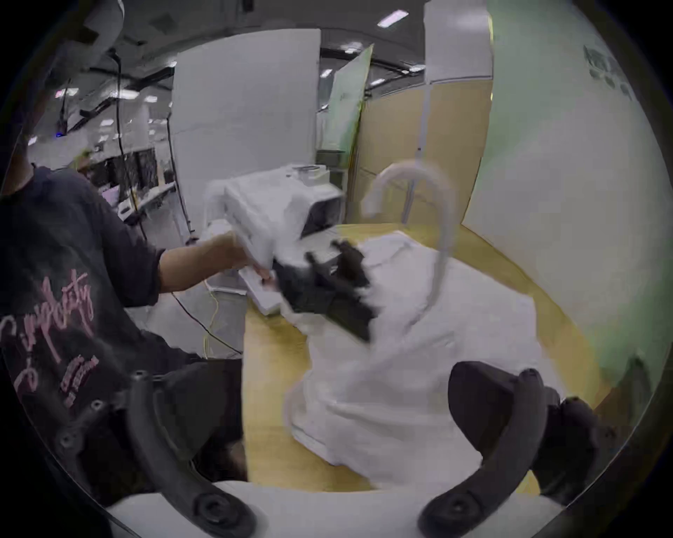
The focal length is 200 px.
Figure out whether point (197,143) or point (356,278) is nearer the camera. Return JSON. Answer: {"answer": "point (356,278)"}
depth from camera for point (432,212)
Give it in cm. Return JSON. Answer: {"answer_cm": 89.6}
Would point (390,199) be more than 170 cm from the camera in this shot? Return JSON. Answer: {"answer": false}
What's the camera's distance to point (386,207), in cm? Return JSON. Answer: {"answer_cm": 139.3}
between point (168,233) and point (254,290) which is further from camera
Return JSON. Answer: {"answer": "point (168,233)"}
